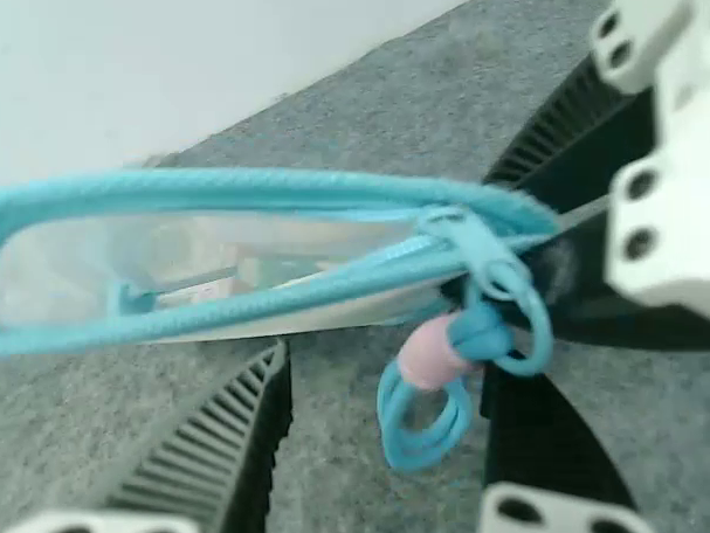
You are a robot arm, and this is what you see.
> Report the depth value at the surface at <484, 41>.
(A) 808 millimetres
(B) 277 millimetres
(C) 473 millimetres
(C)
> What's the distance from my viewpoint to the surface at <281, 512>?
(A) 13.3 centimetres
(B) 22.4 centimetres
(B)
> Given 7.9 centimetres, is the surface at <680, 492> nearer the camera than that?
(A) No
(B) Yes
(A)
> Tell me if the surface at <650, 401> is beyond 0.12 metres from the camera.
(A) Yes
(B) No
(A)
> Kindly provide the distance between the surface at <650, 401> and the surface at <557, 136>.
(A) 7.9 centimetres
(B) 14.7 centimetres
(B)
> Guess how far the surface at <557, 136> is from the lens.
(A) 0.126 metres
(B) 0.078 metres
(A)
